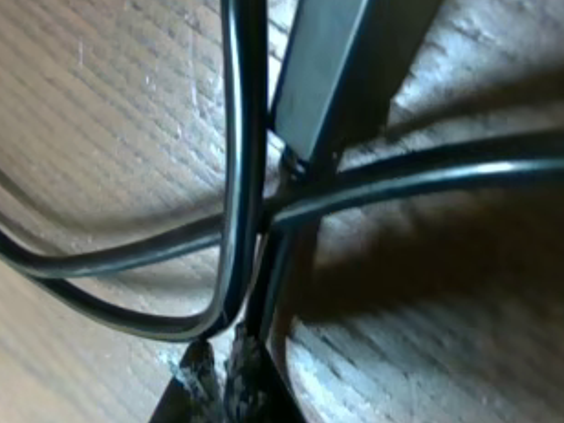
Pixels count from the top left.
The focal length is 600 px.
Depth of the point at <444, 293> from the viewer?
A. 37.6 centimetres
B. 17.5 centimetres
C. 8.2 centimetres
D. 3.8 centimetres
C
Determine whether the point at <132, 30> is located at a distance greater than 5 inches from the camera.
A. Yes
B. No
B
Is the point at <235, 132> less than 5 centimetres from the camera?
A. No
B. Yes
A
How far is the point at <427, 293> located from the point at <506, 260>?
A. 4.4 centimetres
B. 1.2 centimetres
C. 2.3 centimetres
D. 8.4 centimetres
B
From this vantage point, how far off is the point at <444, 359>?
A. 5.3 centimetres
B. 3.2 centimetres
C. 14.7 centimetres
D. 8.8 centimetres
D
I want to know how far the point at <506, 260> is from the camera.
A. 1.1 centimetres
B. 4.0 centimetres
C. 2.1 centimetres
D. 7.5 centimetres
D
